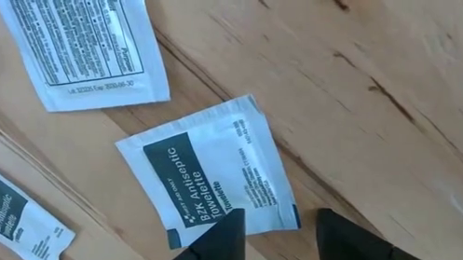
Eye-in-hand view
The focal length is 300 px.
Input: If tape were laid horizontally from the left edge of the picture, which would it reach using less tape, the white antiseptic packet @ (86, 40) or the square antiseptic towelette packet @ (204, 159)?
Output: the white antiseptic packet
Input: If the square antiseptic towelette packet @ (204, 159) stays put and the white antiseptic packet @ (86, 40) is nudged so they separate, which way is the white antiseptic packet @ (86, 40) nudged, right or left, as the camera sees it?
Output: left
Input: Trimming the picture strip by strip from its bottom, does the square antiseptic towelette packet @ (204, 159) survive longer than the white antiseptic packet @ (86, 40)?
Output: no
